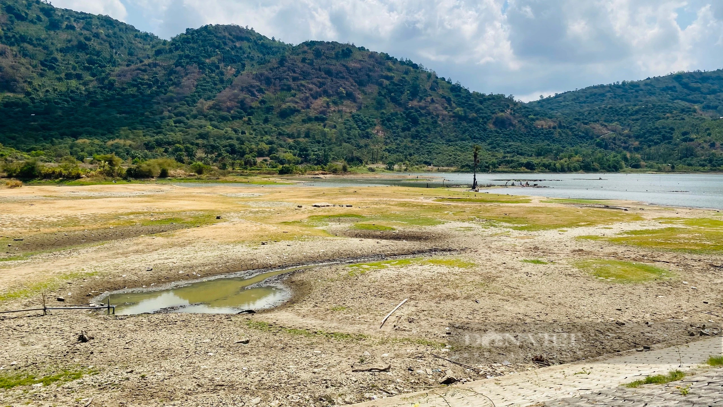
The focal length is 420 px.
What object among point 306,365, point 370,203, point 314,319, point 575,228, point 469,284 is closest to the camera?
point 306,365

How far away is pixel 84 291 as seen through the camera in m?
16.8

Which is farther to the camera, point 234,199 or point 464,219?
point 234,199

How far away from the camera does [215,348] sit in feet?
37.9

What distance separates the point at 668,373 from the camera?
8734 millimetres

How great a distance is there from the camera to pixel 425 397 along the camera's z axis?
8.90m

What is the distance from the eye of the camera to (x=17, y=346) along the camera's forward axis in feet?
36.9

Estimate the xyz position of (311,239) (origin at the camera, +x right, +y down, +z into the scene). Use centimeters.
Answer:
(-342, 243, 2858)

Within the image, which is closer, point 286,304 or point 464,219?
point 286,304

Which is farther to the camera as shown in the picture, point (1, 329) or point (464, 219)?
point (464, 219)

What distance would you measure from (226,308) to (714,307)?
1785 centimetres

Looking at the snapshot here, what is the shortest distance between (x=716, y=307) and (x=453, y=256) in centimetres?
1170

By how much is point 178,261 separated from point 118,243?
6739 millimetres

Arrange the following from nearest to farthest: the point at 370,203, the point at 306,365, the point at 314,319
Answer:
the point at 306,365 < the point at 314,319 < the point at 370,203

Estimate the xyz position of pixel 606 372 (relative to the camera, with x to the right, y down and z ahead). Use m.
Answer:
(5.69, 3.92, 9.77)

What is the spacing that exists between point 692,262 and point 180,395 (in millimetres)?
25083

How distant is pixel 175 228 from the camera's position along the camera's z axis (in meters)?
32.3

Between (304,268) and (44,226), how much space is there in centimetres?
2173

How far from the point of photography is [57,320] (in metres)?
13.4

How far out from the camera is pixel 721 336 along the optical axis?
12586mm

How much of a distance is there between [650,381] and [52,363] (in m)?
13.5

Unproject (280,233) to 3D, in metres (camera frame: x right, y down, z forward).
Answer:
(-5.81, 2.13, 30.27)

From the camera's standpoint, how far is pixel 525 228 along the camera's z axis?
3503 cm
